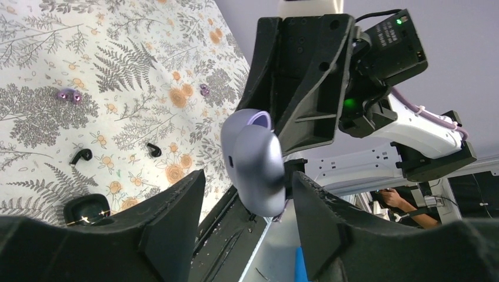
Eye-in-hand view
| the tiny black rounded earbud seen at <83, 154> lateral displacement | 23.9 cm to the left |
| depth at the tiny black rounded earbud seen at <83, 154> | 36.2 cm |
